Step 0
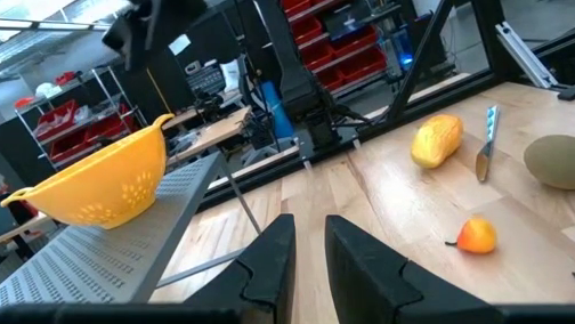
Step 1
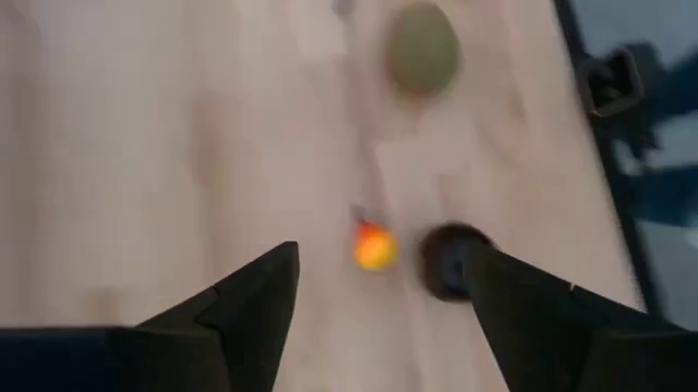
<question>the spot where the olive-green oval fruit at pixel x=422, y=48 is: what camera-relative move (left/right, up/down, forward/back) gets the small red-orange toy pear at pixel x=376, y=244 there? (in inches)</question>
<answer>1.4 inches to the right; 5.8 inches up; 0.6 inches forward</answer>
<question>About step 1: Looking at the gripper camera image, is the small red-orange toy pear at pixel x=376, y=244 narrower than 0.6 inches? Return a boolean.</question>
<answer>false</answer>
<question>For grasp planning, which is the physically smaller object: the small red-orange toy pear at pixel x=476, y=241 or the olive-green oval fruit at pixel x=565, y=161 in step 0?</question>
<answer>the small red-orange toy pear</answer>
